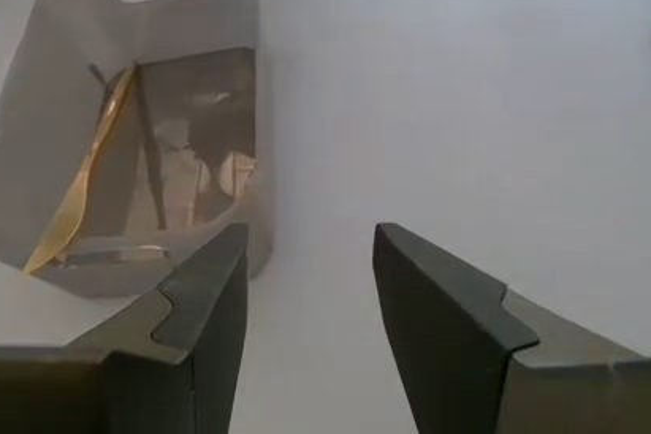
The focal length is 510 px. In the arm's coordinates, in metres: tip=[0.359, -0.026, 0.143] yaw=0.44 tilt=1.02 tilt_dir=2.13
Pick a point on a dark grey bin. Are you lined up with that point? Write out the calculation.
Dark grey bin: at (133, 116)
Where the gripper would land if it went straight down: (351, 399)
Offset right in the image ~ -0.128 m
Offset up in the image ~ 0.182 m
Image right, in the arm's axes = (cos(yaw), sin(yaw)) = (cos(0.44), sin(0.44)) = (0.905, 0.426)
Image up, in the arm's axes = (-sin(yaw), cos(yaw)) = (-0.426, 0.905)
Move = offset right * image right + offset up * image up = -0.128 * (0.905, 0.426) + 0.182 * (-0.426, 0.905) = (-0.193, 0.110) m
New position = tip + move = (0.359, -0.026) + (-0.193, 0.110) = (0.166, 0.084) m
Distance to move = sqrt((-0.193)**2 + 0.110**2) = 0.222 m
Lined up (within 0.02 m)? 0.222 >= 0.02, so no
